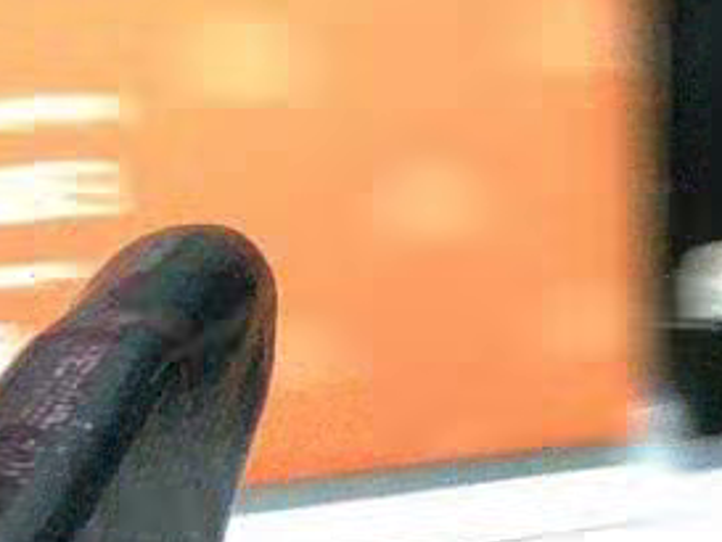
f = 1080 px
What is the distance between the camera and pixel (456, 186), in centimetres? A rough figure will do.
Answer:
20 cm
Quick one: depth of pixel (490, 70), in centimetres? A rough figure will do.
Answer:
19 cm
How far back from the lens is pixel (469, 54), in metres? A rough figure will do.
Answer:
0.19 m
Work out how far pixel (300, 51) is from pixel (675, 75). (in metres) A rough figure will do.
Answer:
0.07 m
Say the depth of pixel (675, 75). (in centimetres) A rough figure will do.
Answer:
19 cm
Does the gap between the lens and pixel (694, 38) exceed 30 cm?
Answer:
nope
